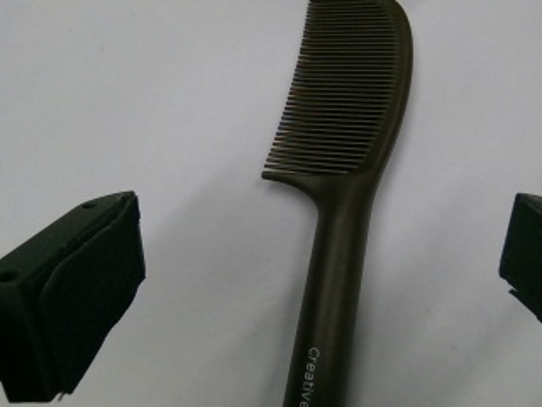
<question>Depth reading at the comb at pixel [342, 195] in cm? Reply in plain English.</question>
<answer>Looks like 13.3 cm.</answer>
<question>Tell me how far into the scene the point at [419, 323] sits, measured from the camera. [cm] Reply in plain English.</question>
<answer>I'd say 11.9 cm.</answer>
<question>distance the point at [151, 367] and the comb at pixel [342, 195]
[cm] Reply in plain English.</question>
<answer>Estimated: 9.1 cm.</answer>
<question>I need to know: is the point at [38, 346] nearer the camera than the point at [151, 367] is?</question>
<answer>yes</answer>
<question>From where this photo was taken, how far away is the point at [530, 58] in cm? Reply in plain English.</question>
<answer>Looks like 14.4 cm.</answer>
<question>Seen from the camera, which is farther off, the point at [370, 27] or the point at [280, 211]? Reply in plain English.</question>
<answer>Farther: the point at [370, 27]</answer>
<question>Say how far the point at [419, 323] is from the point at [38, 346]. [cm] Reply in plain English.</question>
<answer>Estimated: 10.6 cm.</answer>
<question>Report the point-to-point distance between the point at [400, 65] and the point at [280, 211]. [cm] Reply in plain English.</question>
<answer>Estimated: 8.2 cm.</answer>
